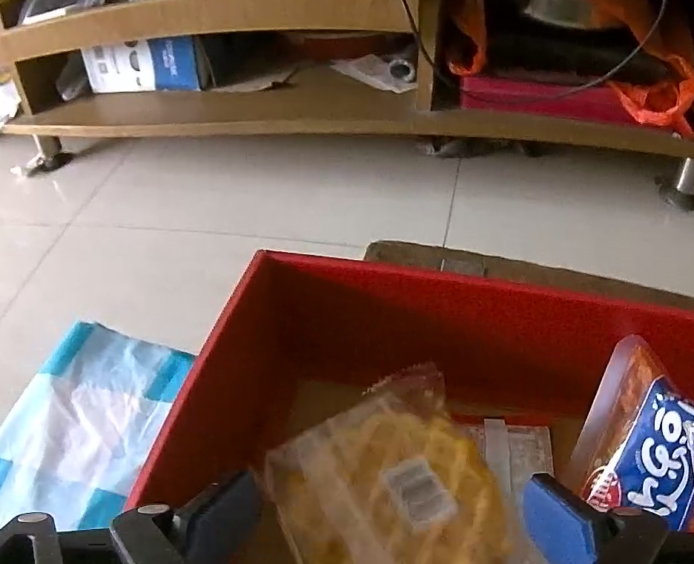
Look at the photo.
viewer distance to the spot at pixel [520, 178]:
79.7 cm.
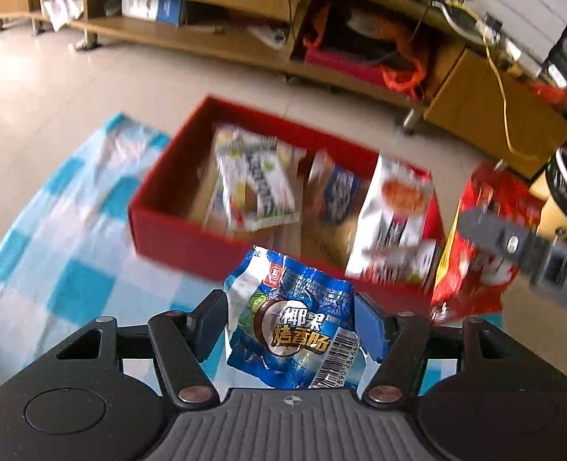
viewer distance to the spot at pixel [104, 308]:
24.3 cm.
